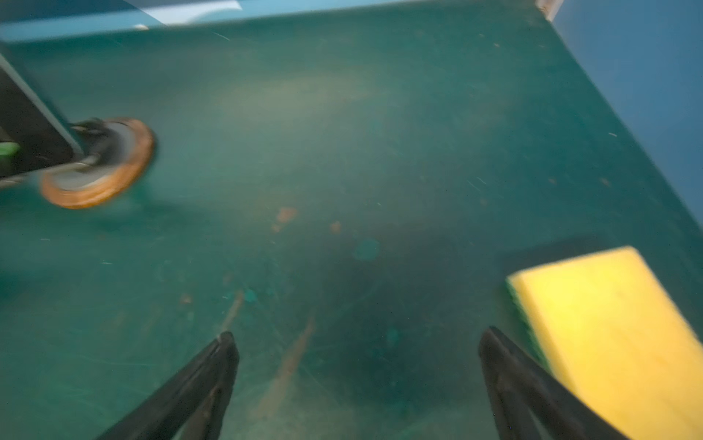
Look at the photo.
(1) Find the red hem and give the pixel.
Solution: not in view
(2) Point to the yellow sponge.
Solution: (609,334)
